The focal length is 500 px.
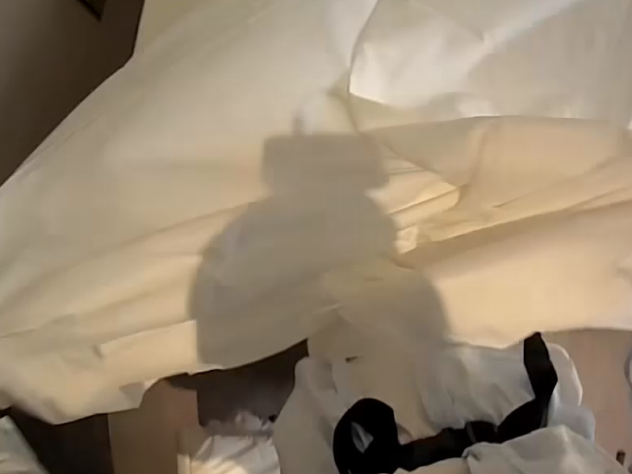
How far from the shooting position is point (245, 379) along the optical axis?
4.374 ft

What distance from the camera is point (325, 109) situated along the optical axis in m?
0.693

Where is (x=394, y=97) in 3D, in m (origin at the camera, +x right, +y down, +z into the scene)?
(0.114, -0.215, 0.729)

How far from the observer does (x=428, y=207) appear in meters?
0.574

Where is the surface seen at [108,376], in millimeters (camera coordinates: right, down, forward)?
(-274, 169, 584)

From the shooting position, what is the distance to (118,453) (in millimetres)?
1396

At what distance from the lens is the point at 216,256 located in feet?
1.802

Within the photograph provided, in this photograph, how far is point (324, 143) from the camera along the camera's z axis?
684 mm

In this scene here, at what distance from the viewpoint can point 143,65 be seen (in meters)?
0.676

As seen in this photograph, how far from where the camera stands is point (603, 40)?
0.766 metres

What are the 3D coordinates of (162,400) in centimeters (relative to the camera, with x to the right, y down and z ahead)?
(-47.9, 47.7, 140.1)

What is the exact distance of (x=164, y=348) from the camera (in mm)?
675
